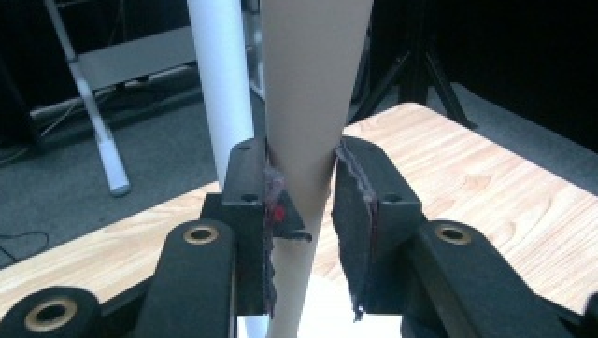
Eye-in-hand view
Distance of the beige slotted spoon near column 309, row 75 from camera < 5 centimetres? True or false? false
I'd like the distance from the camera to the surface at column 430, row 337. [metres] 0.075 metres.
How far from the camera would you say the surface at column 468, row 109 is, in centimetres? 162.1 centimetres or so.
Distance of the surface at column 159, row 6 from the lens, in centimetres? Close to 145.0 centimetres.
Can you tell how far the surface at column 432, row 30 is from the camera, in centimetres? Roughly 137.6 centimetres.
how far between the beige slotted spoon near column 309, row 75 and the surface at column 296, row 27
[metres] Roughly 0.011 metres.
